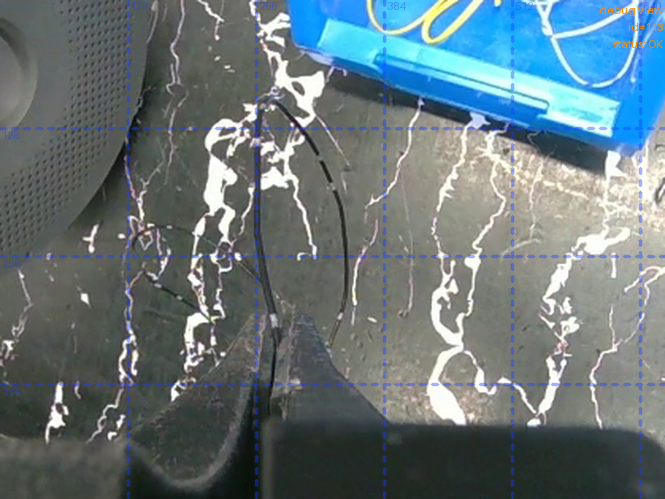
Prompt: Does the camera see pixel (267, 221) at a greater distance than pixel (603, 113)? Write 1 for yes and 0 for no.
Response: 1

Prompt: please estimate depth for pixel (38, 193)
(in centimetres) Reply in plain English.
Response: From where the picture was taken, pixel (38, 193) is about 32.3 cm away.

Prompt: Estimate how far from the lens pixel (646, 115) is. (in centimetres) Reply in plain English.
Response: The camera sees pixel (646, 115) at a depth of 25.2 cm.

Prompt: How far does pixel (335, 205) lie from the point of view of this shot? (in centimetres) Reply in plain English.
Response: From the viewpoint of this photo, pixel (335, 205) is 35.5 cm away.

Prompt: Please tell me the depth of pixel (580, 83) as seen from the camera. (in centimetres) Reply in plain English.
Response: Pixel (580, 83) appears at a camera distance of 31.9 cm.

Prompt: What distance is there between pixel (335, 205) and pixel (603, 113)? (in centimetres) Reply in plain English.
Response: The real-world distance between pixel (335, 205) and pixel (603, 113) is approximately 13.8 cm.

